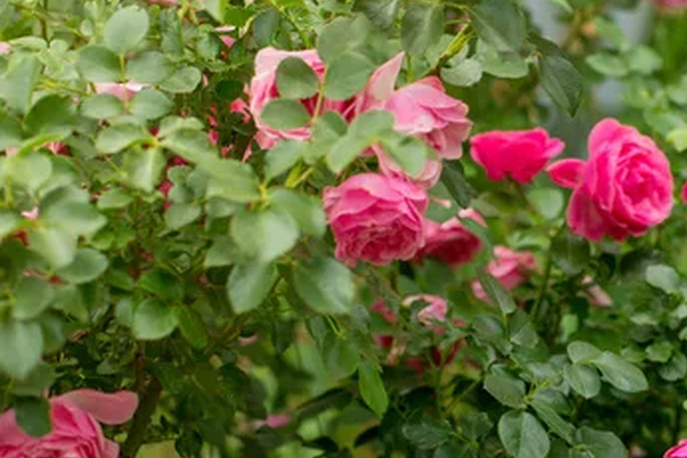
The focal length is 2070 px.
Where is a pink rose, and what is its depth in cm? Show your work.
Position in the image: (620, 186)
Edge pixels: (600, 239), (636, 130)
Span in the image = √((636 − 600)² + (239 − 130)²) = 115 px
True span ≈ 7.4 cm
Depth = focal length × true span / span in the image = 2070 × 7.4 / 115 = 133.2 cm
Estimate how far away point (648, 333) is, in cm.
135.7
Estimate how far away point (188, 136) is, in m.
1.081
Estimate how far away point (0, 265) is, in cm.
104.2
